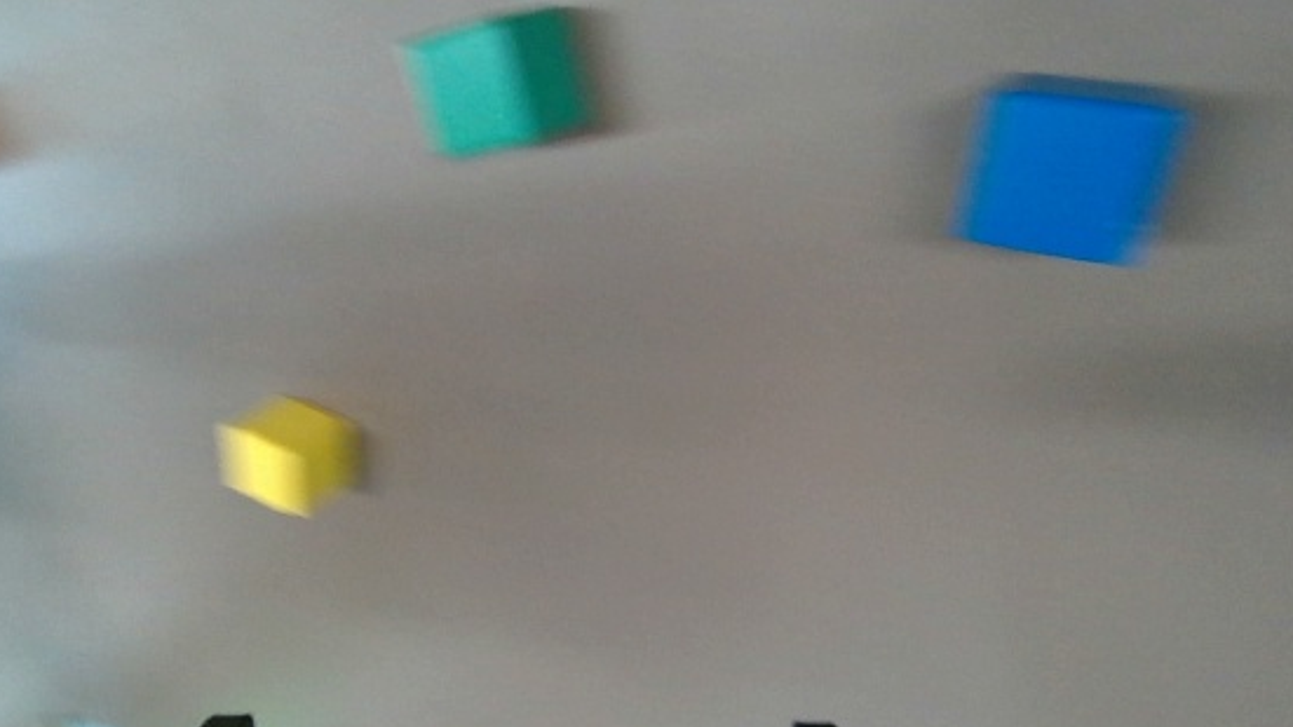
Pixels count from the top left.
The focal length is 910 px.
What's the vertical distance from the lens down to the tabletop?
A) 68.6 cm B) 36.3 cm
B)
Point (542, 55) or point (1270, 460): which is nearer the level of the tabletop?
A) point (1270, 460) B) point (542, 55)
A)
